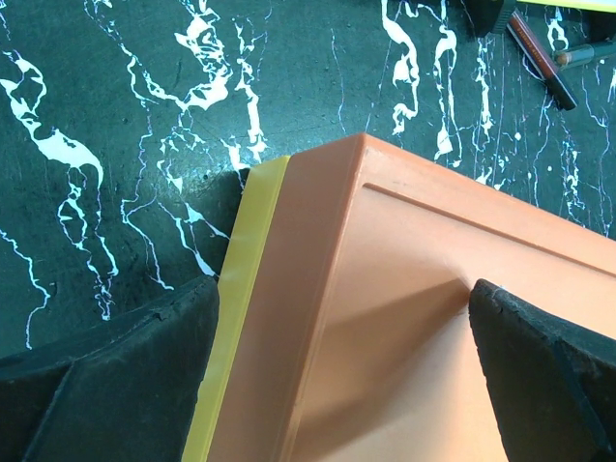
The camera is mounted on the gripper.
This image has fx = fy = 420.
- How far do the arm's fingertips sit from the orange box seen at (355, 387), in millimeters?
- 36 mm.
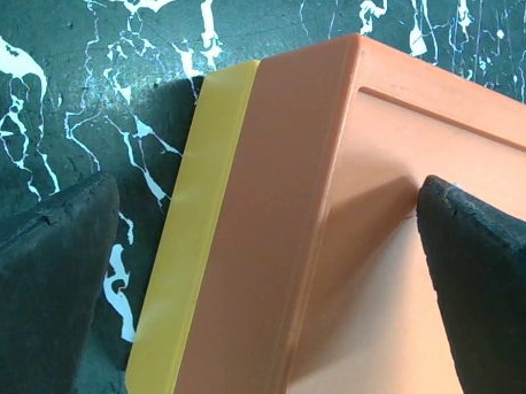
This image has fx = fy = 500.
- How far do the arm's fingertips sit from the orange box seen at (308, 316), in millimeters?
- 40 mm.
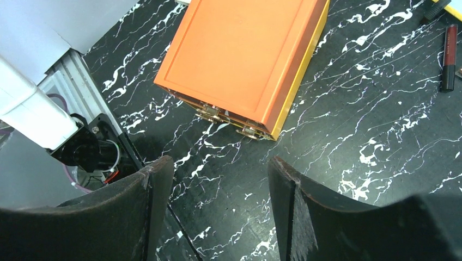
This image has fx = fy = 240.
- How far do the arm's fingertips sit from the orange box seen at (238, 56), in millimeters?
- 180 mm.
